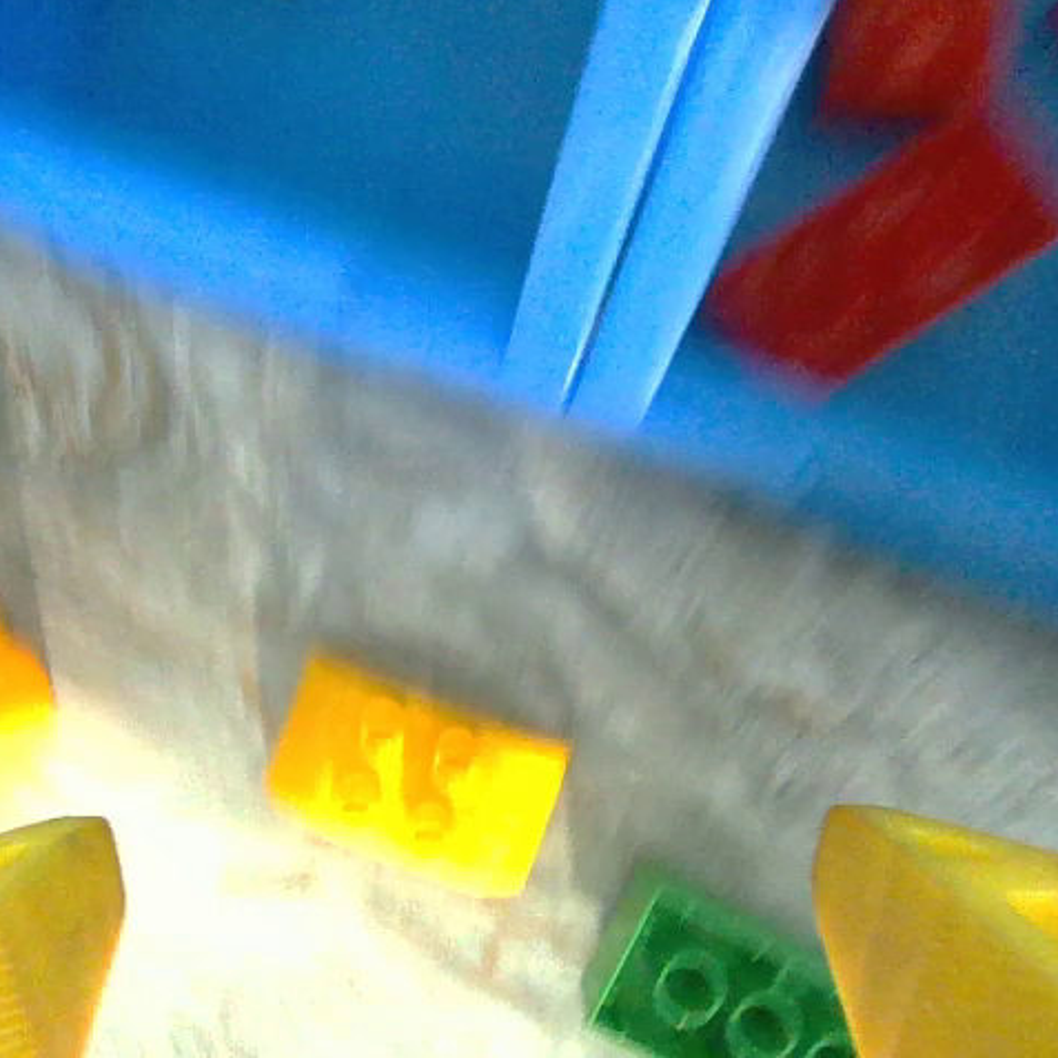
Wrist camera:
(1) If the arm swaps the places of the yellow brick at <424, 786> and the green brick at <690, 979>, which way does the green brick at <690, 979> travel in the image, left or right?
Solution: left
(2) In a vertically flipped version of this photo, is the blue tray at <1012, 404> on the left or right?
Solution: right
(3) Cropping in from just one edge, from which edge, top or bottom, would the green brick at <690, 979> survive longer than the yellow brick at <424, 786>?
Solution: top
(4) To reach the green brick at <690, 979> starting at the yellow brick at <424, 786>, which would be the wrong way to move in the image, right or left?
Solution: left
